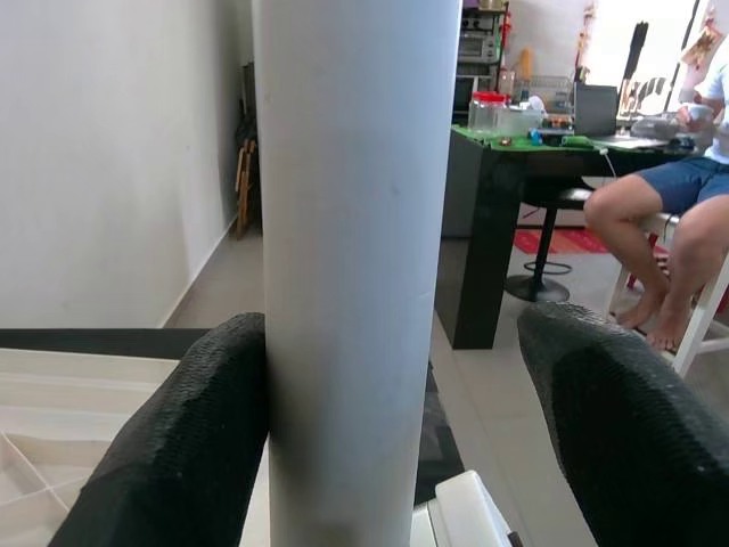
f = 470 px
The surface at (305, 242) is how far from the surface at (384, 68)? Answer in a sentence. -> The distance is about 0.028 meters.
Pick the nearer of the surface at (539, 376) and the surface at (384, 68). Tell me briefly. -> The surface at (384, 68).
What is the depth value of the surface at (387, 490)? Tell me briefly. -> About 0.087 meters from the camera.
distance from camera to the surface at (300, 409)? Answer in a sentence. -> It's 0.081 meters away.
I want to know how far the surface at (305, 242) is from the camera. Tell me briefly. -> 0.073 meters.
